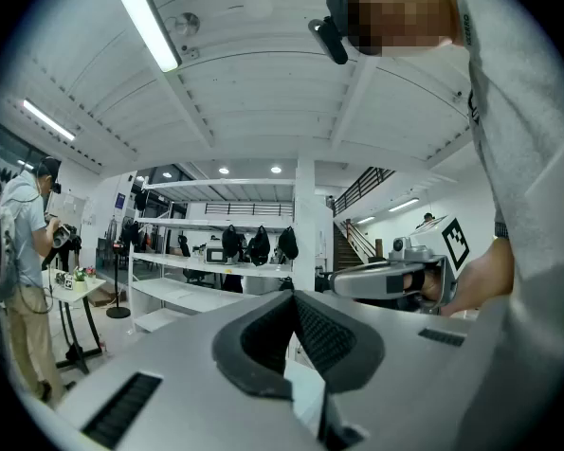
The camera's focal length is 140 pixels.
From where the camera is, is the spot at pixel 250,117 the more distant one compared to the spot at pixel 185,252? Reply YES or NO. -> NO
i need the depth for the spot at pixel 188,261 -> ~4.2 feet
Please tell me the depth of the spot at pixel 337,149 as seen from the camera. -> ~6.4 feet
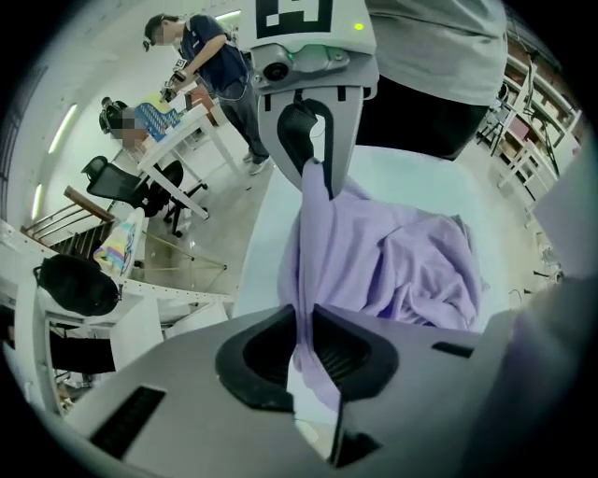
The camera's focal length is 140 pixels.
From where the camera is, is the spot at pixel 212,302 the more distant one compared to the spot at pixel 243,294? Reply YES or NO. -> YES
i need the depth for the spot at pixel 190,231 -> ~4.0 feet
Please tell me the depth of the spot at pixel 204,214 as seen from the camera. -> ~3.9 feet
